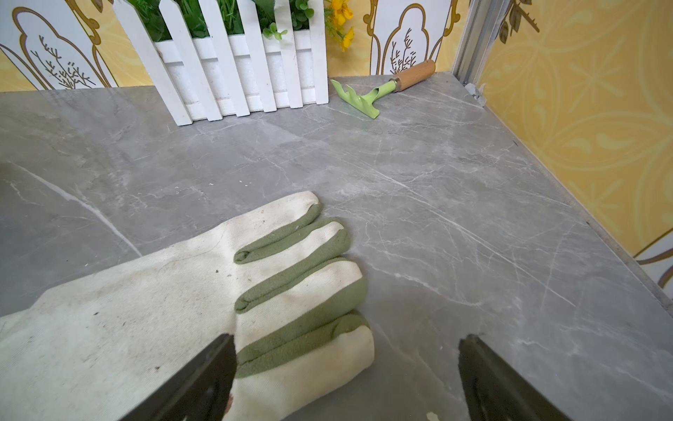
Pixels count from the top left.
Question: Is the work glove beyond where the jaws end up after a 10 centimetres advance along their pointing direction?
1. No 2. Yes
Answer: 1

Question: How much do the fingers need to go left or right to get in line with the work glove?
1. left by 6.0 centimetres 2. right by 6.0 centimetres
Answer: 1

